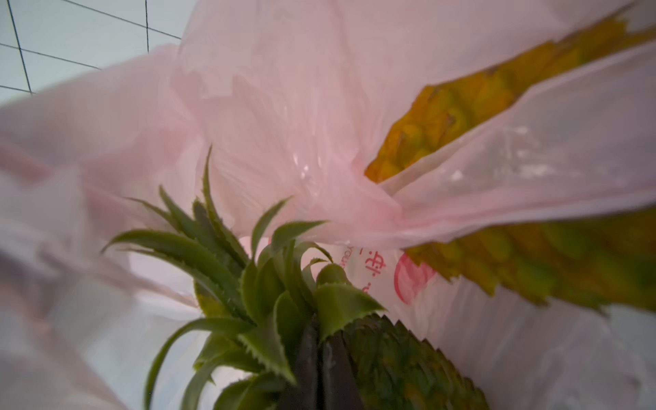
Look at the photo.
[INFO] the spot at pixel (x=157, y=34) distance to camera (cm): 42
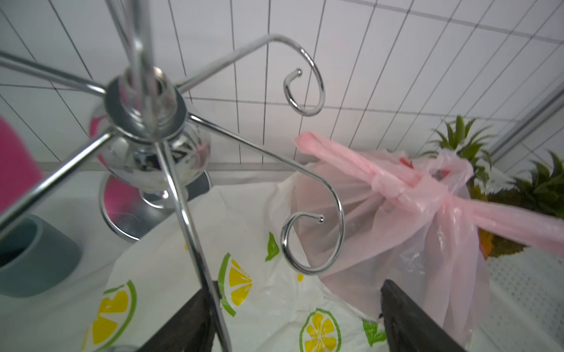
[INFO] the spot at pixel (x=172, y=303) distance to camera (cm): 26
